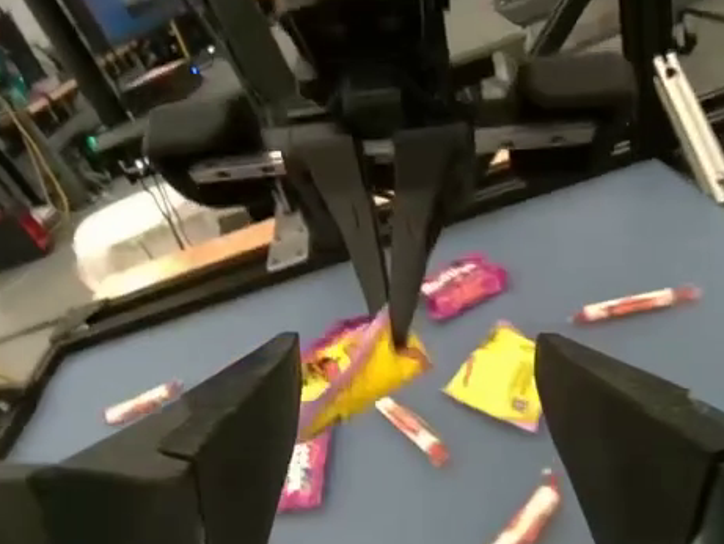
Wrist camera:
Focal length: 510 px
Q: Is the point at (508, 507) nearer to the camera than the point at (508, 242), or the other way round?
A: the point at (508, 507)
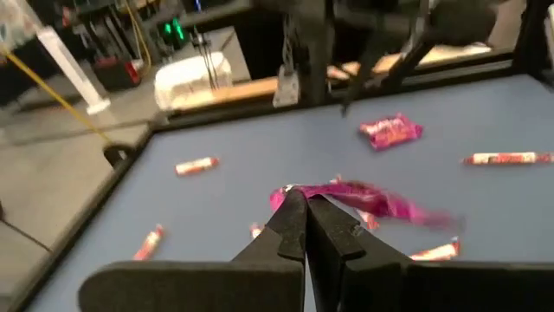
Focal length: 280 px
Q: Is the point at (378, 33) nearer to the camera than the point at (400, 190), or the other way round?
A: the point at (378, 33)
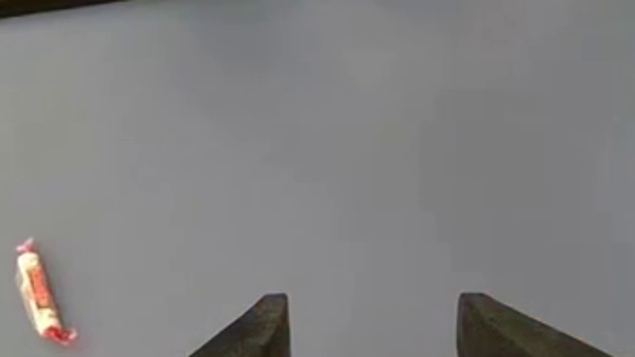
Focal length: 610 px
Q: Is the point at (77, 209) nearer to the camera than the point at (17, 14), or the other way round?
A: the point at (77, 209)
